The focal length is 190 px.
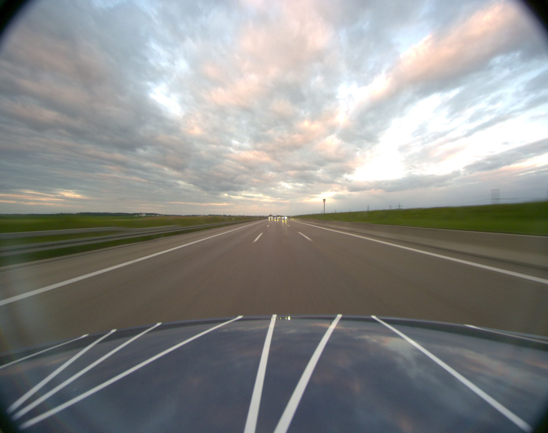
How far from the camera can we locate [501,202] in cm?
2823

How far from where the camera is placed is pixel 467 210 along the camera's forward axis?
31899 millimetres

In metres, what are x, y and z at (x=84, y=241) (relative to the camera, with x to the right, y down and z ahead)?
(-8.68, 1.03, 8.76)

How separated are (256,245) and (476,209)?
38381mm

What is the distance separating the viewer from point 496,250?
609 cm

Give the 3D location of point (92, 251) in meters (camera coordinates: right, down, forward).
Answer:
(-8.93, 1.60, 9.41)

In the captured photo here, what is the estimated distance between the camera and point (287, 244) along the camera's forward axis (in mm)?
11295

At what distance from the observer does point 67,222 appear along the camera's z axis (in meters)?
11.4

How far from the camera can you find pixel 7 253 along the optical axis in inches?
243

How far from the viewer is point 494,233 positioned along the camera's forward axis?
701 cm

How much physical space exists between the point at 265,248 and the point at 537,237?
9.56 metres

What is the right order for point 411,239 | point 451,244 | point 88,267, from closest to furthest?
point 88,267, point 451,244, point 411,239

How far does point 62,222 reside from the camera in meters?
11.3

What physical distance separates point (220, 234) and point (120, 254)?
914cm

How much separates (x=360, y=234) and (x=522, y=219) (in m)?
24.2

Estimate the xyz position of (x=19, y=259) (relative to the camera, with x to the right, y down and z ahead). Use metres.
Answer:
(-9.34, 1.50, 7.04)

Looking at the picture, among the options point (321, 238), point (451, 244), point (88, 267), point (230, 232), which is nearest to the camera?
point (88, 267)

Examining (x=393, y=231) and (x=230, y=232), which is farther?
(x=230, y=232)

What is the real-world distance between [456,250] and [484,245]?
929 mm

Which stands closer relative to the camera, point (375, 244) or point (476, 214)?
point (375, 244)

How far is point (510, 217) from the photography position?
24.3 m

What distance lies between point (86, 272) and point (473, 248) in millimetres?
13184
